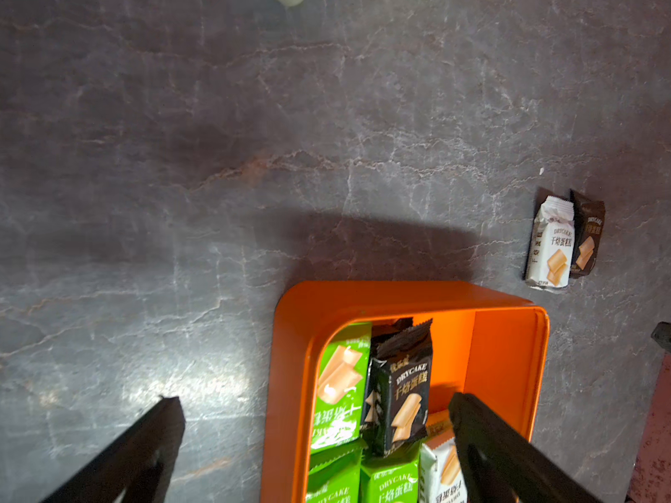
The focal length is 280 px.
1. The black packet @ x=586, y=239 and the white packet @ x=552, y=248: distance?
~6.1 cm
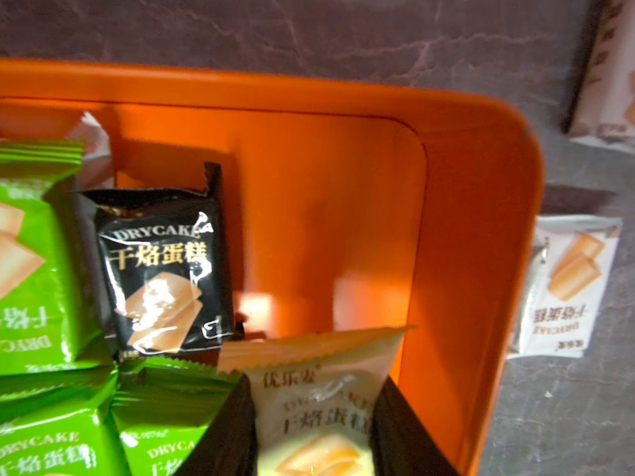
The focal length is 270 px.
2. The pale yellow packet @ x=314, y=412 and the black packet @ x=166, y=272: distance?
~6.9 cm
